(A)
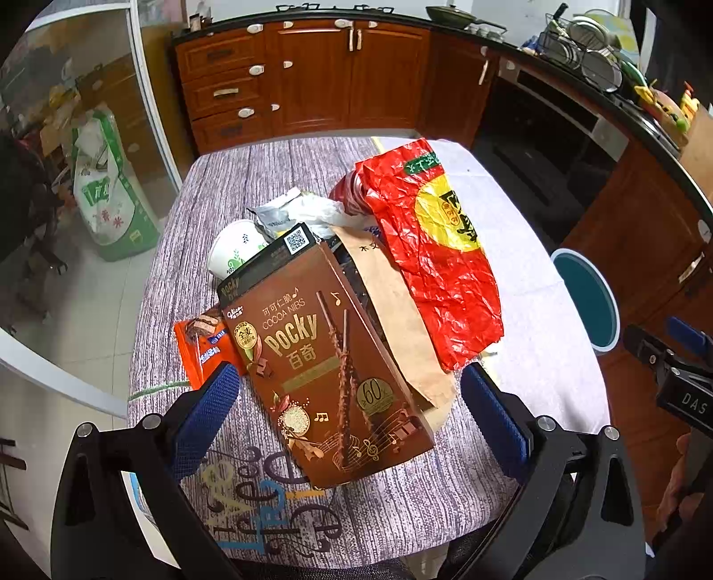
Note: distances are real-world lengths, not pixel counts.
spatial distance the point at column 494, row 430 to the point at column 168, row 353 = 298 millimetres
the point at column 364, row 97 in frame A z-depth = 1191 millimetres
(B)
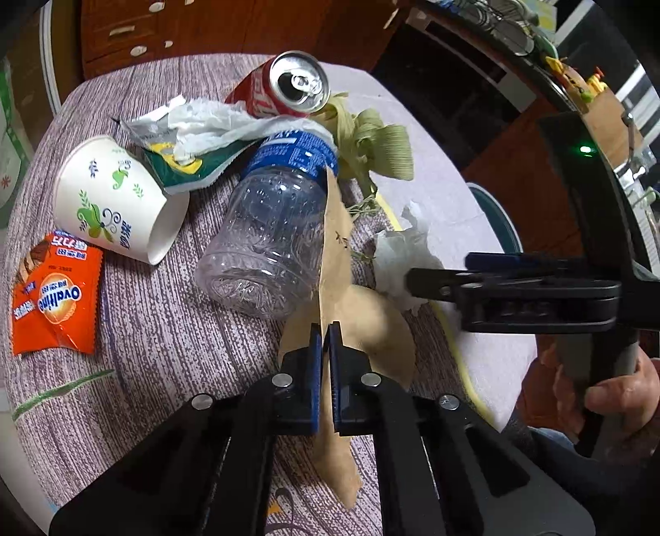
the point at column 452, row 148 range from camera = 743 millimetres
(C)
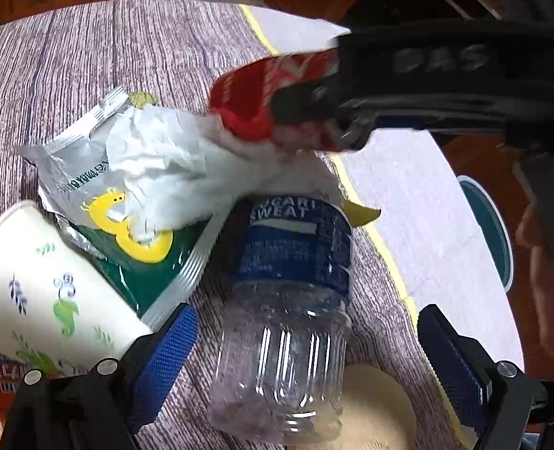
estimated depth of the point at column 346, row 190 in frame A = 289 millimetres
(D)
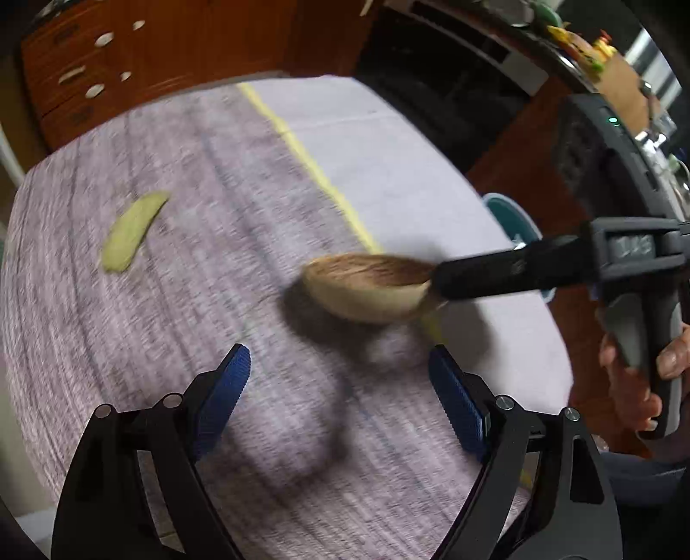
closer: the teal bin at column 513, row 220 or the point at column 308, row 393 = the point at column 308, row 393
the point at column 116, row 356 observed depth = 130 millimetres
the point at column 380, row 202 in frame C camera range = 261 millimetres
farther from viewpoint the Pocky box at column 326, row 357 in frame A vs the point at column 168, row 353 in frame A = the point at column 168, row 353 in frame A
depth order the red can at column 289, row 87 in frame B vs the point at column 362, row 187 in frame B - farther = the point at column 362, row 187 in frame B
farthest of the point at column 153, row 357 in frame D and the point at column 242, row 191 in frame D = the point at column 242, row 191 in frame D
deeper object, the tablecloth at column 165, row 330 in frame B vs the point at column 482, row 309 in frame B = the tablecloth at column 165, row 330 in frame B
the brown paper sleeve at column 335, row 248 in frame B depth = 135 millimetres
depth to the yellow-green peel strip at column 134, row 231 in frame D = 160 millimetres
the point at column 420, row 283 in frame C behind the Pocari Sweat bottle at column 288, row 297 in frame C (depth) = 116 millimetres
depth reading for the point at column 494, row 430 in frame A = 74 millimetres
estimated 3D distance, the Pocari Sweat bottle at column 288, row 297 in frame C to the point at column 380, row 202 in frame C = 172 millimetres
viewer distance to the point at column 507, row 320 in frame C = 284 millimetres
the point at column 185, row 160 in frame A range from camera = 1073 millimetres
